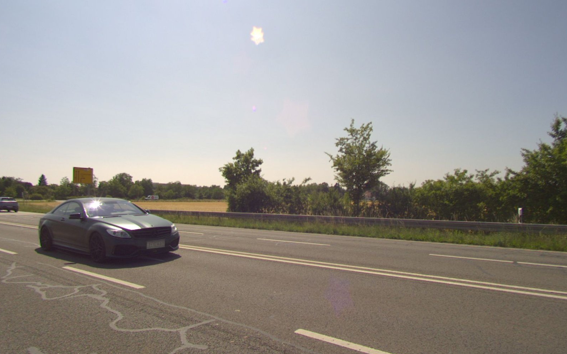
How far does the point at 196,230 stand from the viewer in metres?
17.3

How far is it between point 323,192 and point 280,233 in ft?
29.7

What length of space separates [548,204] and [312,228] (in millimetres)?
10608

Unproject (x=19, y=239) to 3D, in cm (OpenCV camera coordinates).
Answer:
(-944, 218, 1236)

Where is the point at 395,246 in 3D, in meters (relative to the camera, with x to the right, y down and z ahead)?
(3.55, 2.17, 11.30)

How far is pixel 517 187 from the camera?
1678 cm

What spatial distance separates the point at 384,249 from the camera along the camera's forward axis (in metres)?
10.4

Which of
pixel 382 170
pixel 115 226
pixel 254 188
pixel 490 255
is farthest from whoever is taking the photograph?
pixel 254 188

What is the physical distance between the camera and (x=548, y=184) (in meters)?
16.3

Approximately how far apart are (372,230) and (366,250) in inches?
199

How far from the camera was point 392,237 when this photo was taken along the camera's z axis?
559 inches

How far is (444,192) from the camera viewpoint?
18714 mm

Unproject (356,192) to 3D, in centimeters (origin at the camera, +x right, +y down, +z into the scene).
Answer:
(464, 94, 2270)

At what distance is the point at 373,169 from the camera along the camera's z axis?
22.0m

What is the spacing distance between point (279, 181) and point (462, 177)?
1169cm

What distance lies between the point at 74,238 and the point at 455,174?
59.6ft

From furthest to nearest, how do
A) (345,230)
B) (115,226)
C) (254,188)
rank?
1. (254,188)
2. (345,230)
3. (115,226)

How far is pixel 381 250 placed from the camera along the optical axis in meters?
10.3

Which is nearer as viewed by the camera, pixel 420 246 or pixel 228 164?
pixel 420 246

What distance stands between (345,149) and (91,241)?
16.4m

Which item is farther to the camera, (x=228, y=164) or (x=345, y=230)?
(x=228, y=164)

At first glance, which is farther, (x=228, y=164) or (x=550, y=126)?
(x=228, y=164)

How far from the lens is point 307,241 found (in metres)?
12.5
